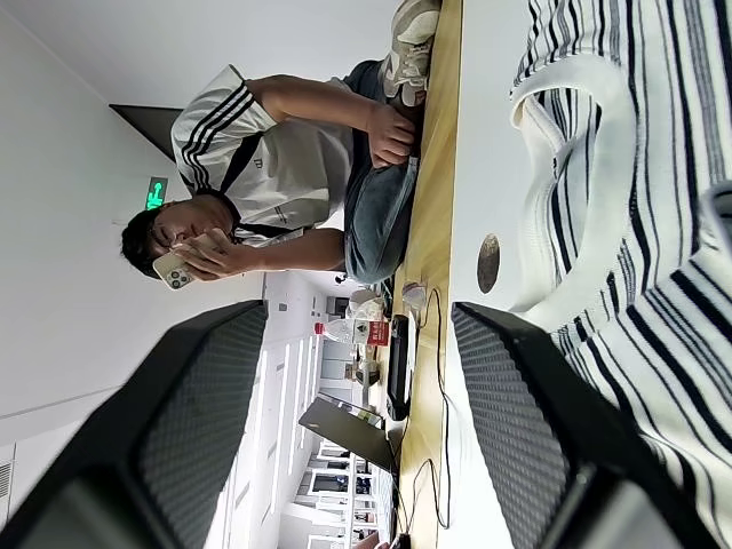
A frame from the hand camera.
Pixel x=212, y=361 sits 3 in from the camera.
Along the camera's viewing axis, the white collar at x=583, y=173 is 6 in out.
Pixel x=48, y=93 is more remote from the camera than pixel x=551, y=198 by 63 in.
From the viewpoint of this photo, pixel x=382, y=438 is 35 in away.
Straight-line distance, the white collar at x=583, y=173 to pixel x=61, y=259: 100 in.
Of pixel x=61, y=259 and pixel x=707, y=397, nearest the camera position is pixel x=707, y=397.
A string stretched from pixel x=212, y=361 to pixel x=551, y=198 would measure 7 in.
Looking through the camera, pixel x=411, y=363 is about 25 in away.
